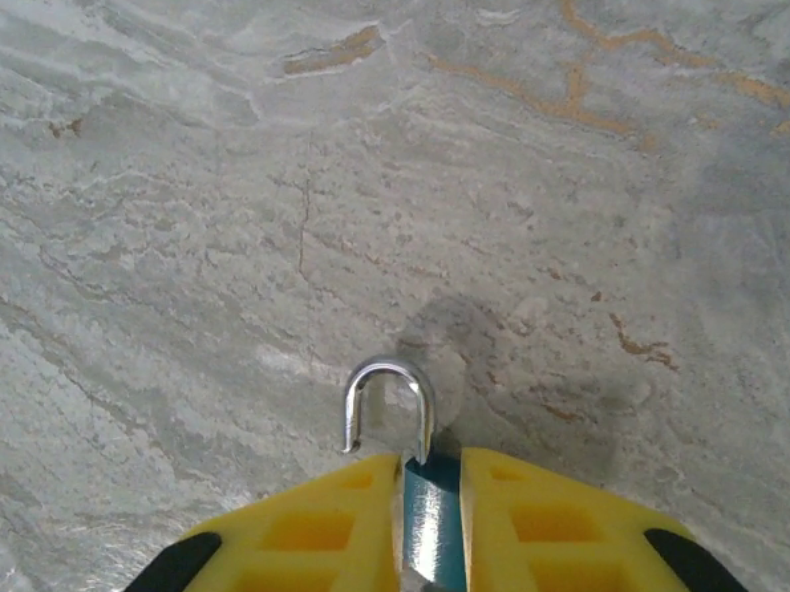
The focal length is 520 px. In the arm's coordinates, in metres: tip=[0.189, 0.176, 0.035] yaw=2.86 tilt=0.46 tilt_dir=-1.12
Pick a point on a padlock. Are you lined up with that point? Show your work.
Padlock: pixel (433, 524)
Where the gripper would land: (465, 427)
Error right in the picture ~ -0.004 m
Error up in the picture ~ -0.018 m
Picture right, in the arm's axes = (cos(yaw), sin(yaw)) = (cos(2.86), sin(2.86)) = (-0.961, 0.278)
Picture up, in the arm's axes = (-sin(yaw), cos(yaw)) = (-0.278, -0.961)
Move = error right * picture right + error up * picture up = -0.004 * (-0.961, 0.278) + (-0.018) * (-0.278, -0.961) = (0.009, 0.016) m
Target = tip + move = (0.189, 0.176) + (0.009, 0.016) = (0.198, 0.192) m
Length of the move = sqrt(0.009**2 + 0.016**2) = 0.018 m
Lined up (within 0.02 m)? 0.018 < 0.02, so yes
